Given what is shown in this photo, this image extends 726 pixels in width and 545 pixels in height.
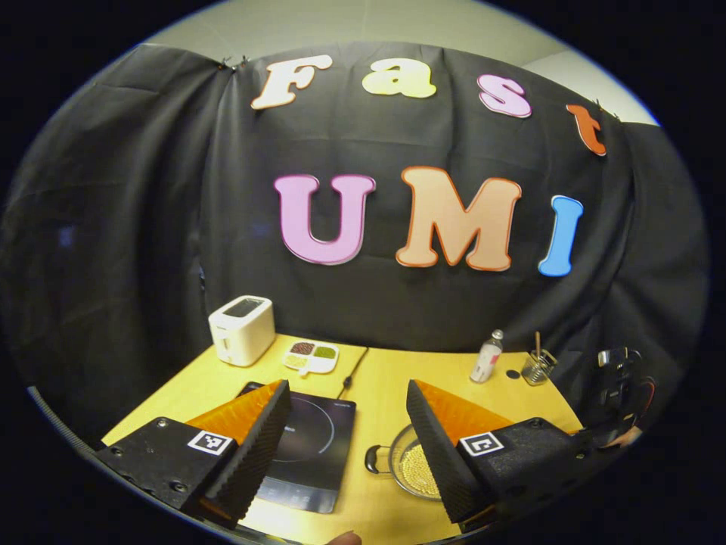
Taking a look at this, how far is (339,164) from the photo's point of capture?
1.966 ft

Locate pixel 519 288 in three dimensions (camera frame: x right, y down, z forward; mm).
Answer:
(490, 54, 638)

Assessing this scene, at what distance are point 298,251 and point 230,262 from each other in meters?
0.27

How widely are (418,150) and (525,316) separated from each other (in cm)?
67.0

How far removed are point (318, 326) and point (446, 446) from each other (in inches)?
28.86

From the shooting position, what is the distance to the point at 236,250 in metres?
0.72

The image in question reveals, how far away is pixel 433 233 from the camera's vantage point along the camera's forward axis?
62.8cm

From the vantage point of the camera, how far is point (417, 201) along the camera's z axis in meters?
0.60

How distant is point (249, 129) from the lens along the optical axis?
1.933 ft

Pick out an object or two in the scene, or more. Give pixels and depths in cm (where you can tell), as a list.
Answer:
- cooktop (308, 446): 32.3 cm
- pot (414, 469)
- divided dish (313, 356): 67.3 cm
- white toaster (242, 329): 55.9 cm

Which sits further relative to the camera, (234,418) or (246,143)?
(246,143)

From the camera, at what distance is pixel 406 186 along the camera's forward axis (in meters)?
0.60

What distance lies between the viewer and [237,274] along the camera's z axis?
0.75 meters

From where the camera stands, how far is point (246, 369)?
575 millimetres

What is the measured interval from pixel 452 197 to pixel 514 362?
64.9 cm

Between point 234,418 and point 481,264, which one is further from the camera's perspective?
point 481,264

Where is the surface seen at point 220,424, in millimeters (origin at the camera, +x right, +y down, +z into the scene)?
(-65, 80, 76)

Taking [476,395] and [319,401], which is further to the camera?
[476,395]
